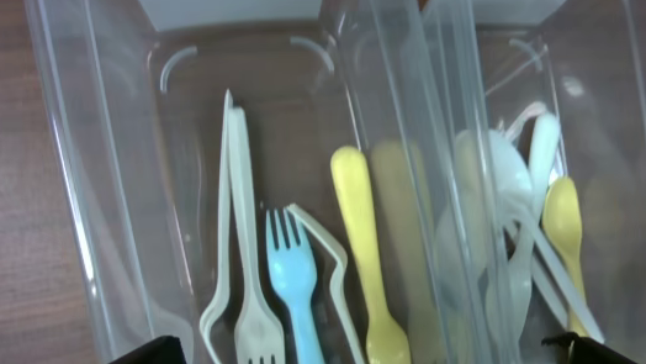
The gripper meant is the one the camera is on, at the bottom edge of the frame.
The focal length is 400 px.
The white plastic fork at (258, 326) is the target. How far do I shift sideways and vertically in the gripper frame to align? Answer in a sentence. To line the gripper up with the white plastic fork at (258, 326) in its own frame, it should move 6.5 centimeters to the left and 8.0 centimeters down.
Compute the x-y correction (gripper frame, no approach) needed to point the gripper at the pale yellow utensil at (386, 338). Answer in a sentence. Aligning the claw with the pale yellow utensil at (386, 338) in the gripper's frame takes 0.6 centimeters to the right and 10.1 centimeters down.
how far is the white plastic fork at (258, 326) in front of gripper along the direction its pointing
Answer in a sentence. Only counting the approach direction, the white plastic fork at (258, 326) is forward of the fingertip plane by 10.0 centimeters.
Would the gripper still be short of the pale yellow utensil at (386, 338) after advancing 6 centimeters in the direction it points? Yes.
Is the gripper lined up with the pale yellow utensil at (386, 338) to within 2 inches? No.
